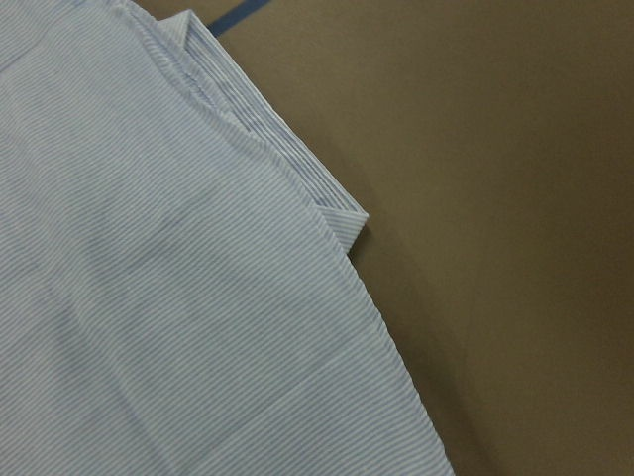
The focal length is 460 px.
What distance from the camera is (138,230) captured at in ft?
0.835

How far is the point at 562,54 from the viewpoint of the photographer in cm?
24.9

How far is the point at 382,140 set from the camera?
25.1 centimetres

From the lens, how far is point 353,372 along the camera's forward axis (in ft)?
0.736

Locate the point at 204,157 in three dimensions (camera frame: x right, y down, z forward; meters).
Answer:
(-0.063, -0.044, 0.254)

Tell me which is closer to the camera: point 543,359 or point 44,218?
point 543,359

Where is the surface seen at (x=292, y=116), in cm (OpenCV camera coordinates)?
(-1.4, -6.8, 25.9)

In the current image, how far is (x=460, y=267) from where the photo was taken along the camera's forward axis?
23.6 cm

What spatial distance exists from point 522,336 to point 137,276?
0.204m

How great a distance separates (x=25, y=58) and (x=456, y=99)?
0.844 feet

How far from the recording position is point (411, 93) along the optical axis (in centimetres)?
25.4

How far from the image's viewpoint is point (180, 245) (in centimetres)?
25.2

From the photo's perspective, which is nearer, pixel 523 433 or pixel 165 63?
pixel 523 433

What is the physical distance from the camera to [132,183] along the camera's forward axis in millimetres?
257

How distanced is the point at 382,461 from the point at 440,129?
17.1 cm

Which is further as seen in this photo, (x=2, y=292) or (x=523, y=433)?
(x=2, y=292)

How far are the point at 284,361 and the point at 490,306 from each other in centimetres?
10.7

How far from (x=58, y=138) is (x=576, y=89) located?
29.1 cm

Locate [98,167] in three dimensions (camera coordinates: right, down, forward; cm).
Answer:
(-12.5, -4.0, 26.1)

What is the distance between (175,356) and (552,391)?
186 millimetres

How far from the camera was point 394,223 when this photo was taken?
9.58 inches
